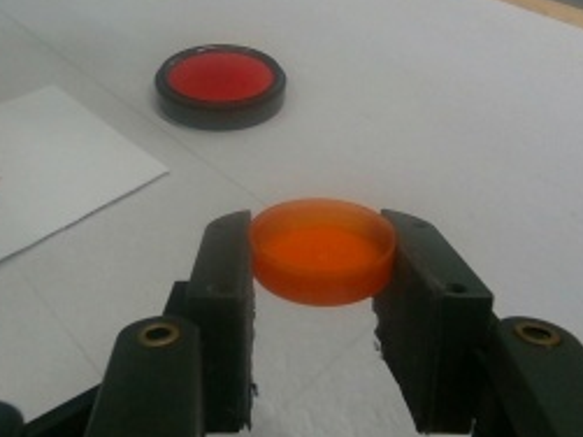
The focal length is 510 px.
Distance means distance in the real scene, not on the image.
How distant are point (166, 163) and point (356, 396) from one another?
0.13 metres

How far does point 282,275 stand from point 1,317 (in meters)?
0.13

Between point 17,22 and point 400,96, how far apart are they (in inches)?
9.97

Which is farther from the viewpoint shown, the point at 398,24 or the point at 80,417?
the point at 398,24

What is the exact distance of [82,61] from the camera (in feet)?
0.96

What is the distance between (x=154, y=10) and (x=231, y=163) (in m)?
0.18

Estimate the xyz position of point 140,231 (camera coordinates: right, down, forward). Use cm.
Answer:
(-6.0, 0.5, 19.7)

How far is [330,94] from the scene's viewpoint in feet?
0.92

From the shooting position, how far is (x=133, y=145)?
23.7 cm

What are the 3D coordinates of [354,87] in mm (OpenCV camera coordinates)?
(35, -74, 288)

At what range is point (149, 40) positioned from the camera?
0.32 meters

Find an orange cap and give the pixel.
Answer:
(321, 249)

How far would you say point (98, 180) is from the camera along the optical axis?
218 millimetres

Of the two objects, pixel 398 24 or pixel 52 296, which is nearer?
pixel 52 296

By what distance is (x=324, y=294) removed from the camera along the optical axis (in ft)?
0.24

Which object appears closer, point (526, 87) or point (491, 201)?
point (491, 201)

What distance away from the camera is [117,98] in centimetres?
26.7

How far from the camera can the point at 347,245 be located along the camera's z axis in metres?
0.08
